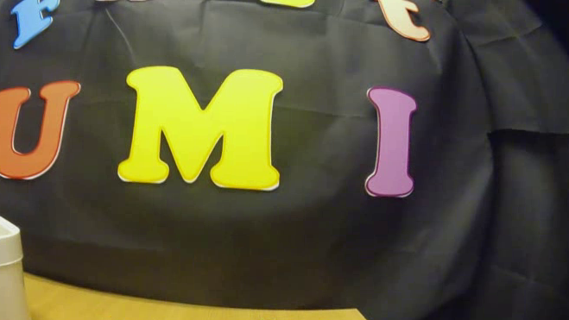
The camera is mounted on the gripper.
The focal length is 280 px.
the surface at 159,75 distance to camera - 61.2cm
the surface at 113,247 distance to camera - 53.5cm
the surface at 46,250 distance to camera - 48.7cm
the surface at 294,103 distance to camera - 66.0cm
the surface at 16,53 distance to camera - 53.5cm
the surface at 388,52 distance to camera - 74.3cm
